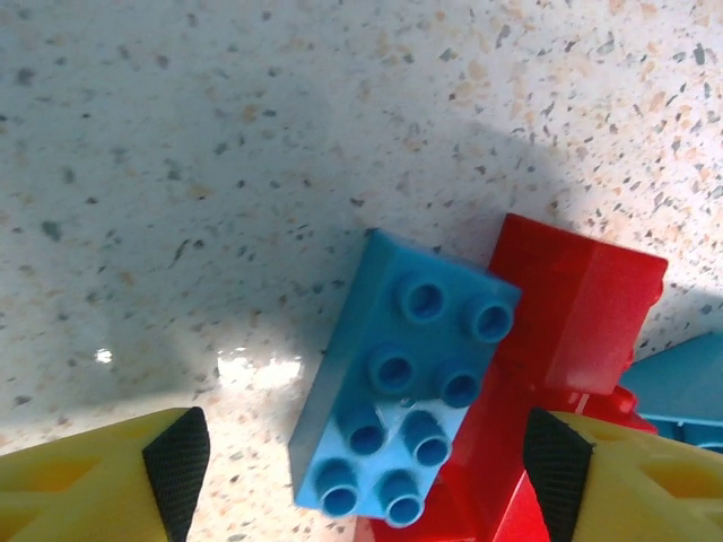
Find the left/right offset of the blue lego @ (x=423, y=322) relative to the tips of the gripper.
1.1 centimetres right
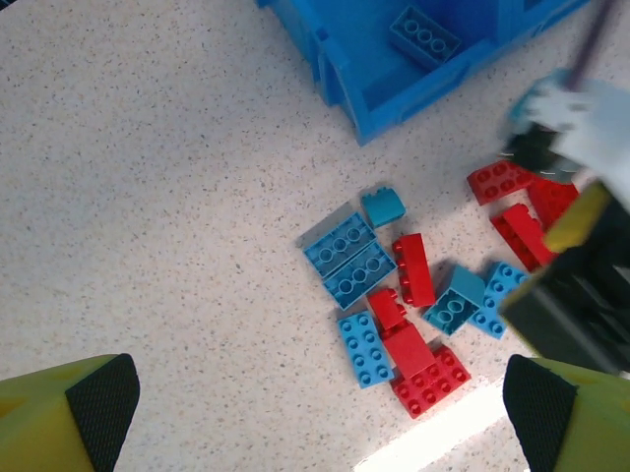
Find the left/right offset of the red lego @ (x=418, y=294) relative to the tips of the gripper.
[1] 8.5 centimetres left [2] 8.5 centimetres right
2
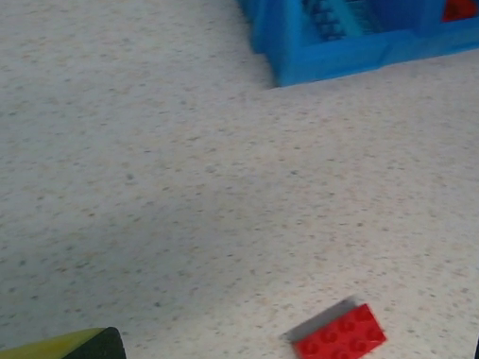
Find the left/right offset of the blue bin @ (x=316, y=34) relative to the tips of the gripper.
1.6 centimetres right
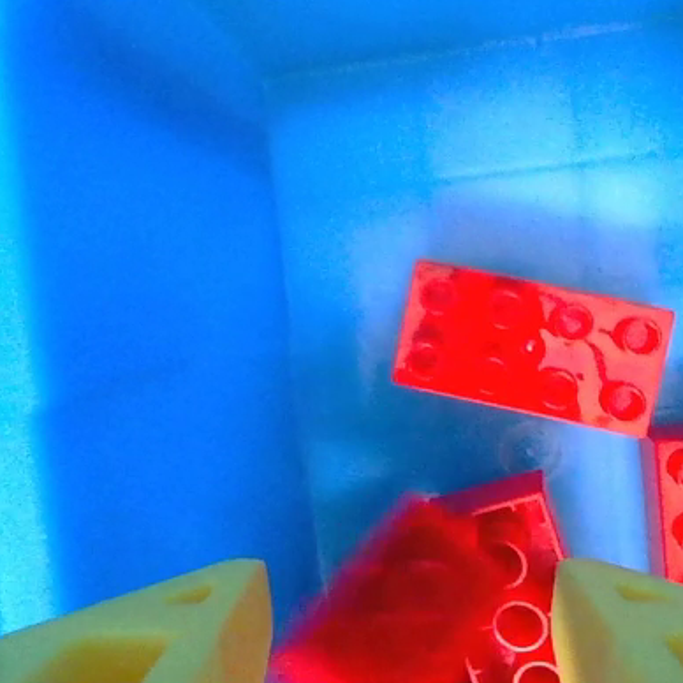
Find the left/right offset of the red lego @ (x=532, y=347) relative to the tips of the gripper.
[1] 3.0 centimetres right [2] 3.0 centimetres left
1
